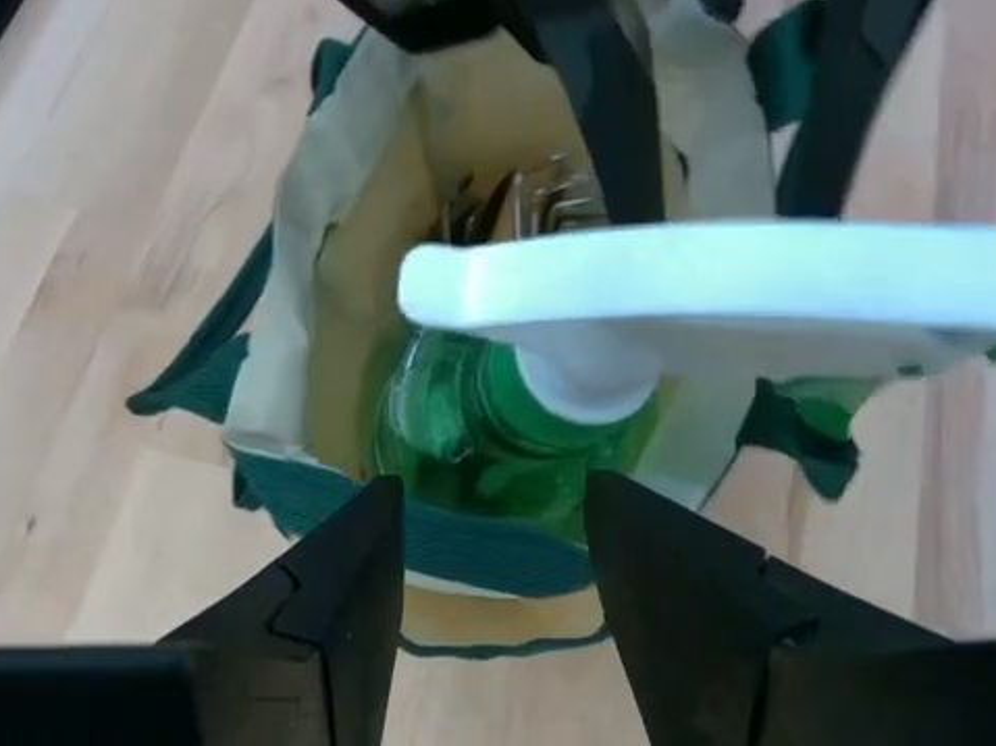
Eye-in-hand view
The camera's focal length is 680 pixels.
Tool tip moves 300 mm along its heading. Still short of the bag at column 452, row 111 afterwards? Yes or no?
=> no
Need the left-right offset of the bag at column 452, row 111 wrt the fingertips. I need it in mm. Count left as positive.
=> 2
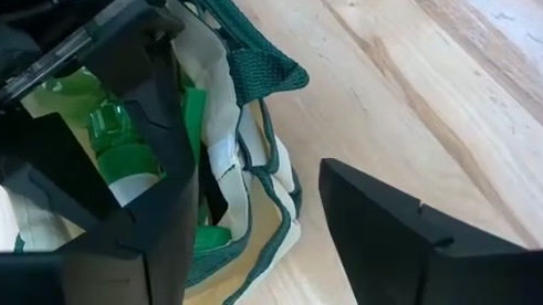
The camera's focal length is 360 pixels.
Tool tip moves 20 mm along its heading. Still short of the bag at column 236, row 66 afterwards? Yes or no?
=> yes
Need the left-right offset of the bag at column 236, row 66 wrt the fingertips. I need it in mm. Count left as positive.
=> 5
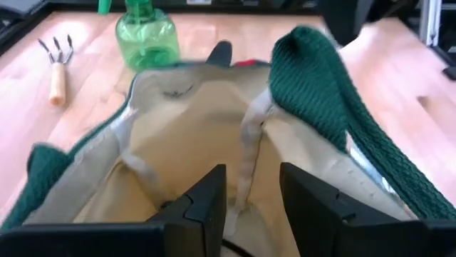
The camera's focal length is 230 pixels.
Tool tip moves 100 mm along its heading. Still short of the wooden handle at column 58, row 97 afterwards? Yes or no?
=> yes
Need the left-right offset of the wooden handle at column 58, row 97 wrt the fingertips. I need it in mm. Count left as positive.
=> 226
